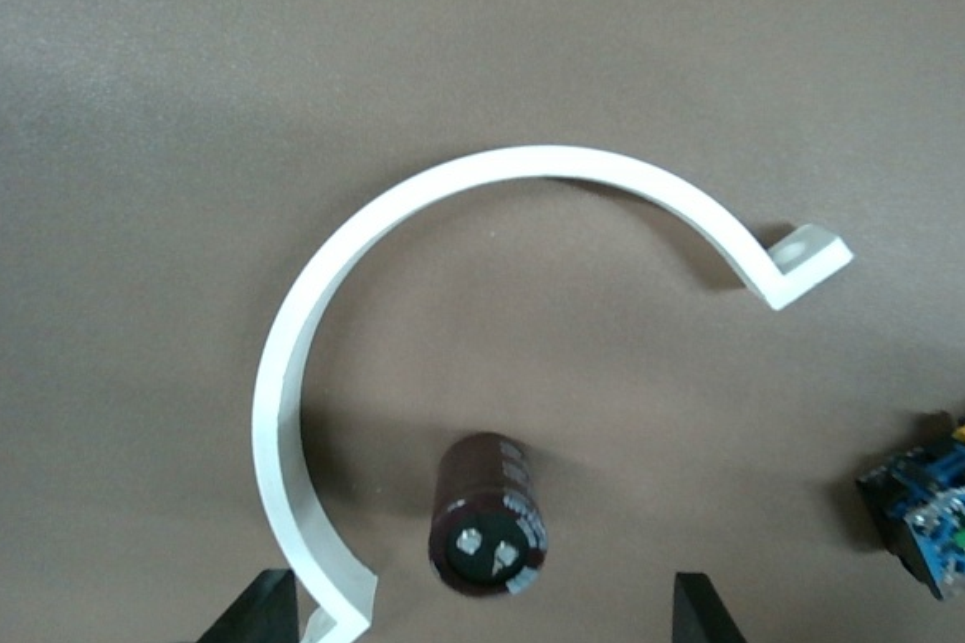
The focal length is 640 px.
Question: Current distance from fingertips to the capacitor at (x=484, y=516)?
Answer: 1.1 inches

